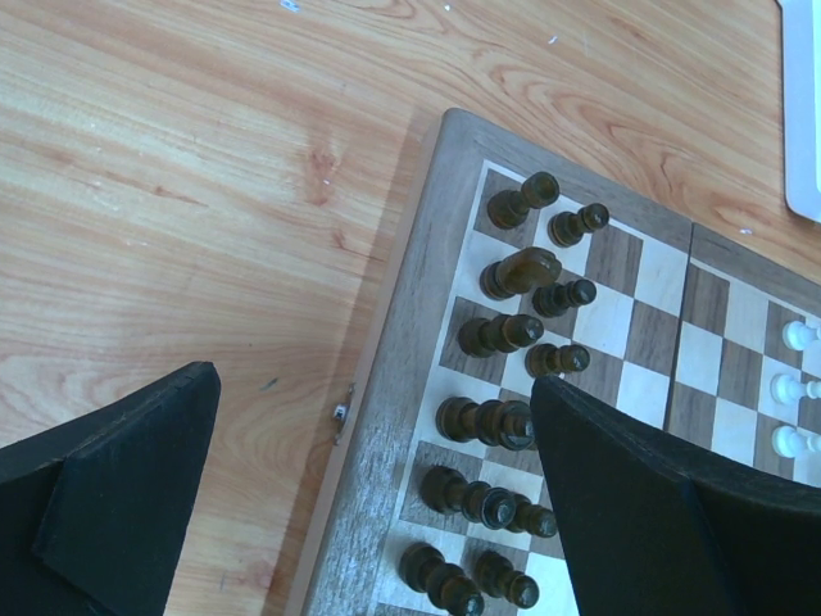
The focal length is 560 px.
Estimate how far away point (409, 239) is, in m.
0.23
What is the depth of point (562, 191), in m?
0.26
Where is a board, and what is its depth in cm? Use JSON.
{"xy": [677, 327], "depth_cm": 26.7}
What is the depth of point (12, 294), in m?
0.20
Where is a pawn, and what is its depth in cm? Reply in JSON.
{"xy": [568, 225], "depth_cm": 24.1}
